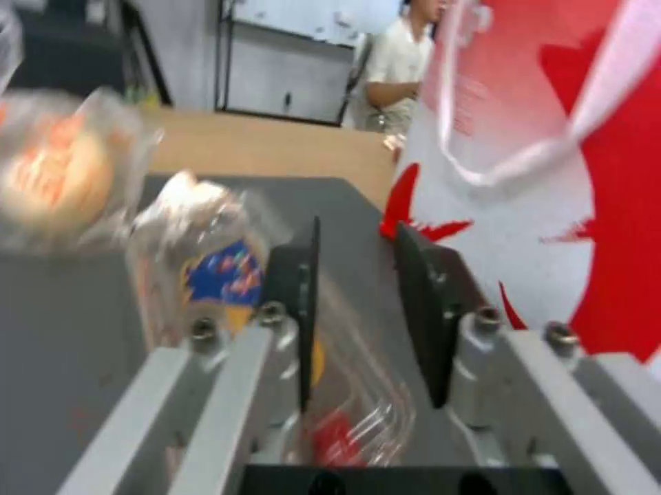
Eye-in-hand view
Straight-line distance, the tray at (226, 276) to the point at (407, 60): 1.99 m.
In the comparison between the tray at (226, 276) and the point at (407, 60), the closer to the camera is the tray at (226, 276).
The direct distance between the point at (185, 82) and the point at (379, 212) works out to 2.74 m.
